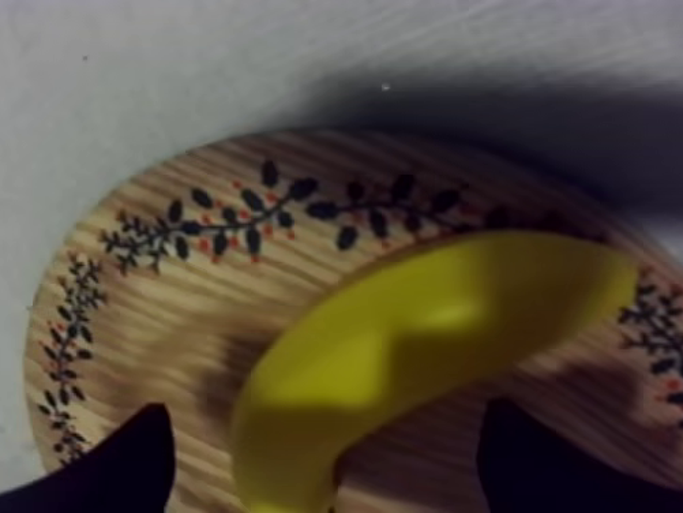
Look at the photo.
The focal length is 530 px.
Check if pixel (207, 27) is closer to camera than the curved yellow toy banana at (431, 333).
Options: Yes | No
No

How far off is pixel (173, 202) from whoever took this picture?
Options: 6.1 inches | 12.5 inches
6.1 inches

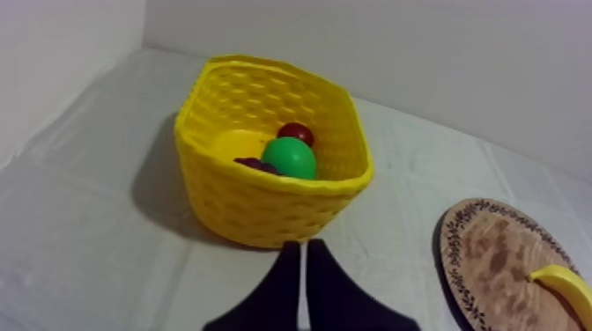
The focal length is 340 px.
Check if pixel (91, 244) is closer to camera than the green fruit at (288, 158).
Options: Yes | No
Yes

How far off is the basket at (264, 202) from whoever took this picture?
Options: 10.8 inches | 5.2 inches | 2.5 inches
10.8 inches

